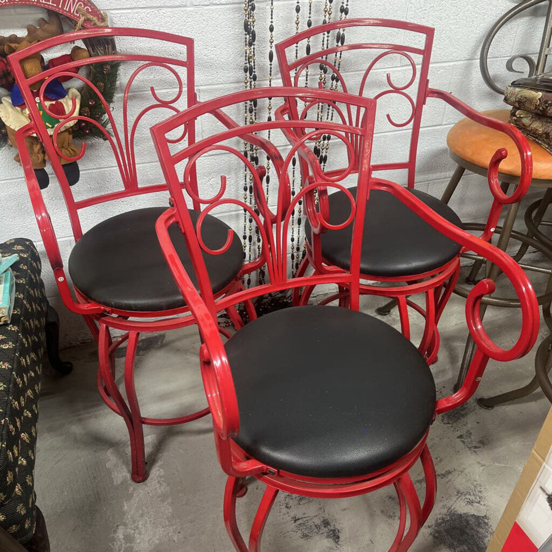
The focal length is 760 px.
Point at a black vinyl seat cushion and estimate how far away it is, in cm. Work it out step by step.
Pixel: (328, 392)
Edge pixels: (232, 370), (432, 413)
Apparent size = sqrt((432 - 232)^2 + (413 - 370)^2) = 205 px
Actual size ≈ 38.1 cm
Depth = focal length * actual size / apparent size = 760 * 38.1 / 205 = 141.2 cm
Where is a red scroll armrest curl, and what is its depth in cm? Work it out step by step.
Pixel: (477, 296)
Edge pixels: (392, 182), (505, 361)
Apparent size = sqrt((505 - 392)^2 + (361 - 182)^2) = 212 px
Actual size ≈ 37.9 cm
Depth = focal length * actual size / apparent size = 760 * 37.9 / 212 = 135.9 cm
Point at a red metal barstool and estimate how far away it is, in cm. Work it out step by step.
Pixel: (125, 236)
Edge pixels: (112, 28), (145, 475)
Apparent size = sqrt((145 - 112)^2 + (475 - 28)^2) = 448 px
Actual size ≈ 102.7 cm
Depth = focal length * actual size / apparent size = 760 * 102.7 / 448 = 174.2 cm
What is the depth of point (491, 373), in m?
2.197
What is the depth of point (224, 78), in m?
1.989
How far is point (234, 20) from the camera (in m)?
1.911
